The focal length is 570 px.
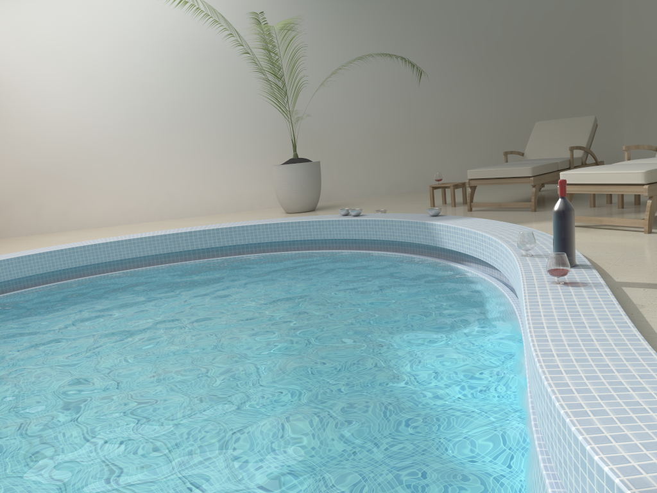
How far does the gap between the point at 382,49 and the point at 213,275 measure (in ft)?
15.8

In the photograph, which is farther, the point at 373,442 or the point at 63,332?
the point at 63,332

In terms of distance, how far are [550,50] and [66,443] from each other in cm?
874

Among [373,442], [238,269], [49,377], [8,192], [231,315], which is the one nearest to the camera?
[373,442]

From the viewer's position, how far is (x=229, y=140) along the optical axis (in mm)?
8274

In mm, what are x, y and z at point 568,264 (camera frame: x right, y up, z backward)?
(1064, -81, -2519)

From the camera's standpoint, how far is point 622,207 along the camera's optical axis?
5.09 metres

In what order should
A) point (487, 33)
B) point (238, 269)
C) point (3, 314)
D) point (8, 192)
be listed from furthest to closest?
point (487, 33)
point (8, 192)
point (238, 269)
point (3, 314)

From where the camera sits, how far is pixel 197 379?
2.77 metres

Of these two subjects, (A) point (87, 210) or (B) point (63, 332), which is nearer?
(B) point (63, 332)

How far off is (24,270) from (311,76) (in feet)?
15.6

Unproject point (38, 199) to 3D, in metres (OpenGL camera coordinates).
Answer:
(-4.10, 0.66, -8.03)

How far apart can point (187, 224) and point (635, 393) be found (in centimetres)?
659

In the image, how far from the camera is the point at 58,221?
8.12 m

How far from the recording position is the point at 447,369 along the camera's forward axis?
2585mm

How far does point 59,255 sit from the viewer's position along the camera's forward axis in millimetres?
5614

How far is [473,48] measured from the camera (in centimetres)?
857

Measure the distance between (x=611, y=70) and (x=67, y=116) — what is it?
819 cm

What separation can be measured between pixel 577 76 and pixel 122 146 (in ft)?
22.8

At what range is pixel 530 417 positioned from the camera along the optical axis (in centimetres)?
208

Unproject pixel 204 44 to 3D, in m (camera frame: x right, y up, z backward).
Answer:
(-1.74, 2.85, -8.03)

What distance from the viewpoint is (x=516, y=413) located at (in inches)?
83.5
